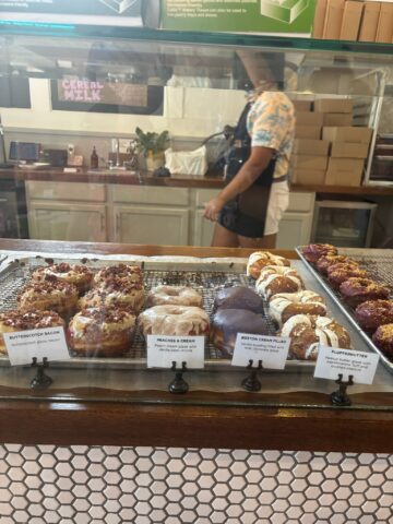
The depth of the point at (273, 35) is 87.3 centimetres.
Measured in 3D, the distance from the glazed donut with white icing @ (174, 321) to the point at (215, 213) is 47.4 centimetres.
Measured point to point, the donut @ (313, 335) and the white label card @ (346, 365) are 7.7 centimetres apart.
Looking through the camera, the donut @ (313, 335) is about 85.5 centimetres away.
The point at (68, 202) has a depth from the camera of 116.7 centimetres.
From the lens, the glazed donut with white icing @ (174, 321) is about 87.4 centimetres away.
